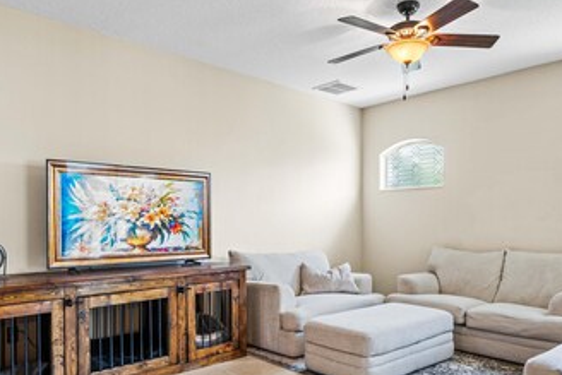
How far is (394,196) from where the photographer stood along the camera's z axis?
237 inches

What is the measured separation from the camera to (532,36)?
4.09m

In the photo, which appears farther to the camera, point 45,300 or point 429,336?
point 429,336

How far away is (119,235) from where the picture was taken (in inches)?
141

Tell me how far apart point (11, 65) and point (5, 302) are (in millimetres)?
1790

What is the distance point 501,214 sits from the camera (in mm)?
5022

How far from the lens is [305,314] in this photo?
3.86m

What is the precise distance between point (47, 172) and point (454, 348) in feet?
12.5

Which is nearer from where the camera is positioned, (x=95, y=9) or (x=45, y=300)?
(x=45, y=300)

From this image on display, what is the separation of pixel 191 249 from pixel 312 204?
6.82 feet

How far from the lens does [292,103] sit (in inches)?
218

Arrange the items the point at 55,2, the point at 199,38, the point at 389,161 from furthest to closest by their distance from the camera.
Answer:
the point at 389,161 > the point at 199,38 > the point at 55,2

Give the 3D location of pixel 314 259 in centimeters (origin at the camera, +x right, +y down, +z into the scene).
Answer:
(37, 84, 503)

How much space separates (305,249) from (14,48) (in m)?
3.62

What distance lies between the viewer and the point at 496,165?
511cm

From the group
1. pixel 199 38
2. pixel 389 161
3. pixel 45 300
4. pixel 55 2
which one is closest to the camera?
pixel 45 300

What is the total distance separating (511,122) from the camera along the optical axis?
16.5 feet

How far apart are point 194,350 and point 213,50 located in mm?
2725

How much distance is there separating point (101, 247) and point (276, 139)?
2.51 metres

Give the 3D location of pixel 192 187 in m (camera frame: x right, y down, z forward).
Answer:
(-0.82, 0.02, 4.13)

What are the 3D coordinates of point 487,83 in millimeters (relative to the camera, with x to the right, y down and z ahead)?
(2299, -1132, 5260)

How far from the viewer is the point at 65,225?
10.8ft
